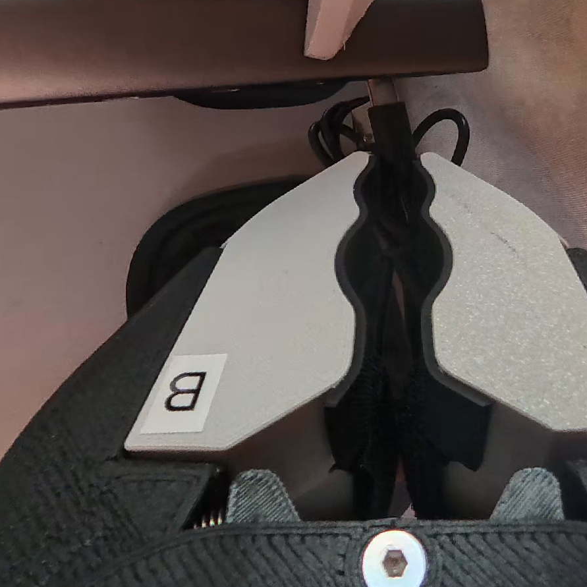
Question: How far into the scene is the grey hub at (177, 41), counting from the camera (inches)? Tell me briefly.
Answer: It's 4.5 inches away.

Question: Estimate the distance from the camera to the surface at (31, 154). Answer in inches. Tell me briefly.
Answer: The surface at (31, 154) sits about 10.0 inches away.

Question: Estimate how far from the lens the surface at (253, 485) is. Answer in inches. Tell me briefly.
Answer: The camera is 2.6 inches from the surface at (253, 485).

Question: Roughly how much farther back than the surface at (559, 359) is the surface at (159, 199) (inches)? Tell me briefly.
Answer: That's about 7.8 inches.

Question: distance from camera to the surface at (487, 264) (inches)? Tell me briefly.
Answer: Roughly 3.4 inches.

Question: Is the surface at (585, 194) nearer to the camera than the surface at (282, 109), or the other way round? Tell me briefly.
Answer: The surface at (585, 194) is nearer the lens.

